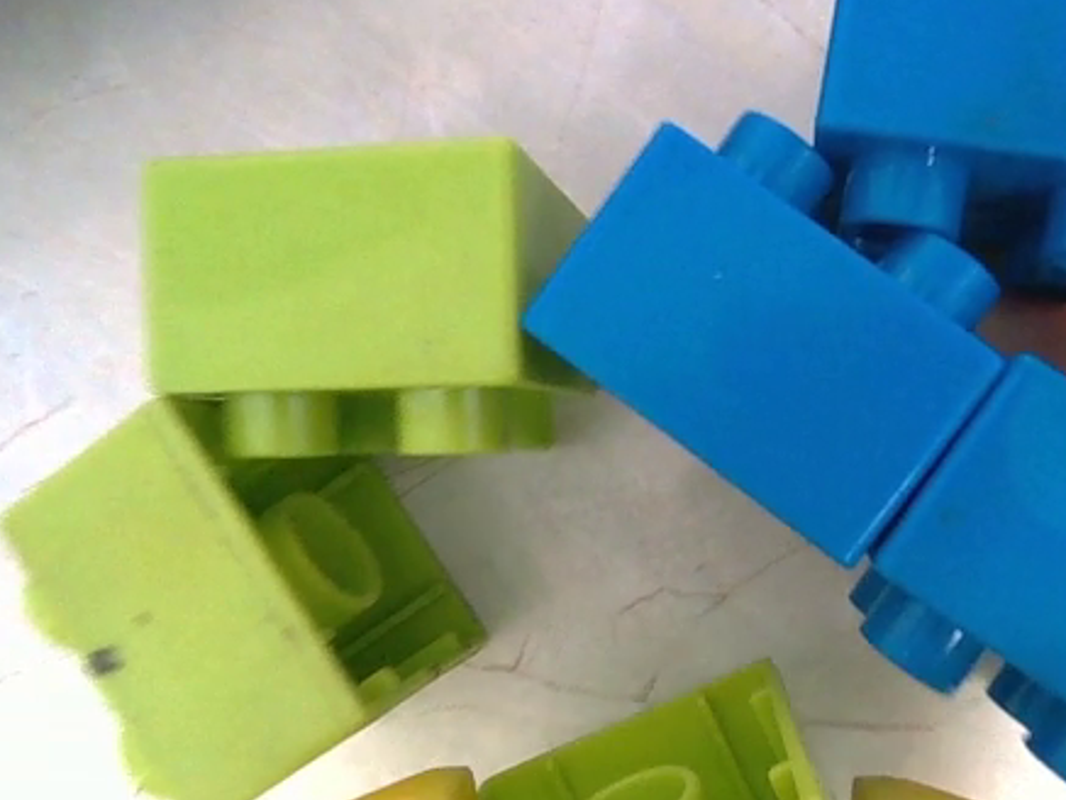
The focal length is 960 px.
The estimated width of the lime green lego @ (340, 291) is 32 millimeters.
